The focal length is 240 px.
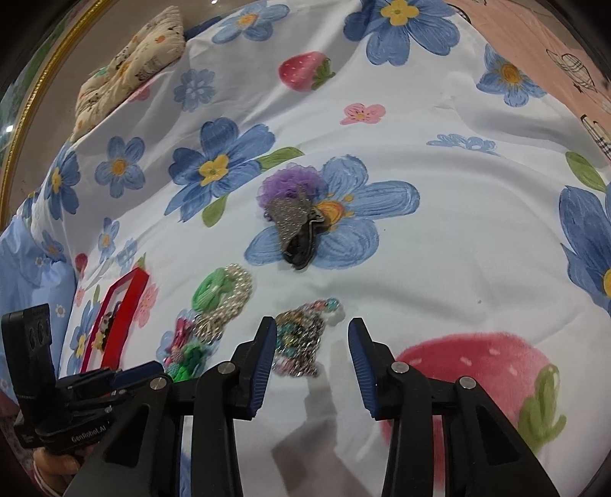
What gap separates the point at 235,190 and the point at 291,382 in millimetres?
294

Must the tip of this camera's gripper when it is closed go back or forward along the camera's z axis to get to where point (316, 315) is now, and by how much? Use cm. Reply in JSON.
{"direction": "forward", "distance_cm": 4.0}

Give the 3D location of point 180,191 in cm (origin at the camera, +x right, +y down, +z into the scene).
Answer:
(-29.5, -16.1, 45.8)

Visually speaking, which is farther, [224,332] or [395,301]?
[224,332]

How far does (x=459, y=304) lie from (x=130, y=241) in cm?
65.4

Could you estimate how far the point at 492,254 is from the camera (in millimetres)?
135

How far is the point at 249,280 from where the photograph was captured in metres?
0.219

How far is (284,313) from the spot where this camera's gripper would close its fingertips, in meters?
0.056

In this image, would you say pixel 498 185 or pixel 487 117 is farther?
pixel 487 117

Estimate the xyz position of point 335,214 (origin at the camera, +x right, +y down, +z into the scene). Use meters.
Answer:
(0.025, -0.048, 0.231)

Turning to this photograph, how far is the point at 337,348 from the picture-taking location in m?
0.150

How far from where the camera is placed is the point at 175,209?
43.2 centimetres

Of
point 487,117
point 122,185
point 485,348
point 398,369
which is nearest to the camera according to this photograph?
point 398,369

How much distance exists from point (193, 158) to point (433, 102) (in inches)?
19.88

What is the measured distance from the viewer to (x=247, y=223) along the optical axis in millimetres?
290

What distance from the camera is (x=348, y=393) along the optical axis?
0.412ft

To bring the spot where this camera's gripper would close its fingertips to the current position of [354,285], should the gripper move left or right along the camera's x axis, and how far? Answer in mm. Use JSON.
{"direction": "right", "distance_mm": 31}

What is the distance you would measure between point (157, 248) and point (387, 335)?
0.420m

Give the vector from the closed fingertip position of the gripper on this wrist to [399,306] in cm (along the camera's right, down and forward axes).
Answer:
(5.8, -0.8, 1.8)

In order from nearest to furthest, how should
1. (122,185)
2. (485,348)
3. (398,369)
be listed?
(398,369), (485,348), (122,185)

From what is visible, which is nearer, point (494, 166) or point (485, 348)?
point (485, 348)

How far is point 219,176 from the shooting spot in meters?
0.427

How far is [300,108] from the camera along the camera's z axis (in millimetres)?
400

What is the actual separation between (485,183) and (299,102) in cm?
38.7

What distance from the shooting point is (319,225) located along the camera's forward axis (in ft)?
0.725

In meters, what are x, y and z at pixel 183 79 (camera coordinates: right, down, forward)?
(-0.288, -0.416, 0.354)
